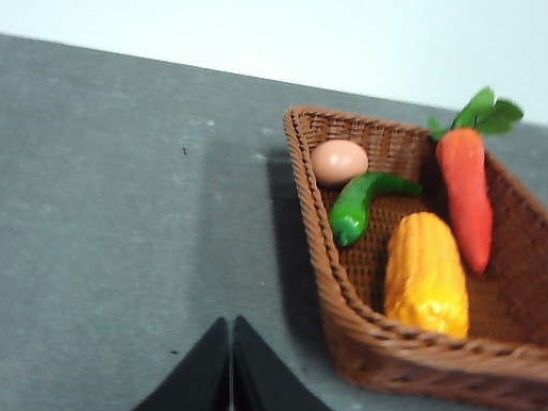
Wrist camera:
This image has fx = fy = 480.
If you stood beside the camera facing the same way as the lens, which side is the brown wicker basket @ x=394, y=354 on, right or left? right
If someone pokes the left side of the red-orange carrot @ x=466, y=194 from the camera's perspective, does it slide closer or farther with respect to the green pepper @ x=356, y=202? farther
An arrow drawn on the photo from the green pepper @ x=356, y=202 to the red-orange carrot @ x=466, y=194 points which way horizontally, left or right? right
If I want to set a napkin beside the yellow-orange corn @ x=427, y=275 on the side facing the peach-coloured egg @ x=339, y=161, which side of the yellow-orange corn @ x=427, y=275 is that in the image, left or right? left
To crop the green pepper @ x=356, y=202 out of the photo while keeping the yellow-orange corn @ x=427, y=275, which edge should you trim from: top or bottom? top
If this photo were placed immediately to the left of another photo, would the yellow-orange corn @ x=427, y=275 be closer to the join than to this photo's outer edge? yes
